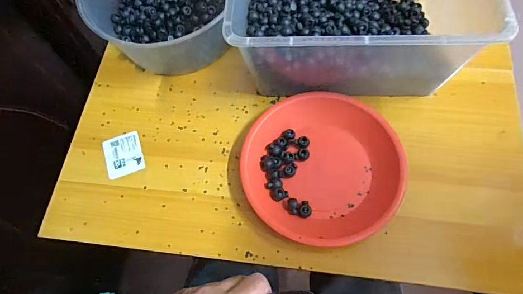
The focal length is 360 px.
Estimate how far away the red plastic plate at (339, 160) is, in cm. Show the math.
Edge pixels: (239, 168), (407, 168)
Physical size: about 21.5 cm
Apparent size = 407 - 239 = 168 px
Depth = focal length * physical size / apparent size = 360 * 21.5 / 168 = 46.1 cm
